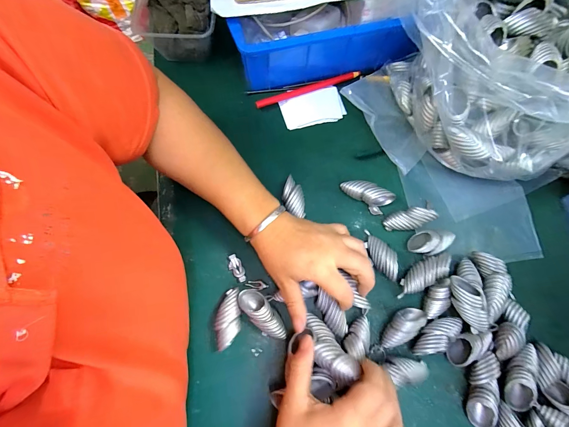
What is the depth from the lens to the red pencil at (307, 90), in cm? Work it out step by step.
Opposite edges: (255, 105), (361, 72)
True size across the line of sight ≈ 16.2 cm
Apparent size = √((361 − 255)² + (105 − 72)²) = 111 px
Focal length ≈ 280 px
Depth = focal length × true size / apparent size = 280 × 16.2 / 111 = 40.9 cm
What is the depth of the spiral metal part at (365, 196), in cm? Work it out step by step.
Opposite edges: (341, 182), (382, 214)
True size across the line of sight ≈ 6.6 cm
Apparent size = √((382 − 341)² + (214 − 182)²) = 52 px
Depth = focal length × true size / apparent size = 280 × 6.6 / 52 = 35.5 cm
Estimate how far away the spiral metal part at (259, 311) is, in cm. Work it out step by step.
Opposite edges: (242, 290), (283, 339)
True size across the line of sight ≈ 7.2 cm
Apparent size = √((283 − 242)² + (339 − 290)²) = 64 px
Depth = focal length × true size / apparent size = 280 × 7.2 / 64 = 31.5 cm
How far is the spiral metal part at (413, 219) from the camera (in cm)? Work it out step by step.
Opposite edges: (384, 227), (435, 211)
True size across the line of sight ≈ 6.8 cm
Apparent size = √((435 − 384)² + (227 − 211)²) = 53 px
Depth = focal length × true size / apparent size = 280 × 6.8 / 53 = 35.9 cm
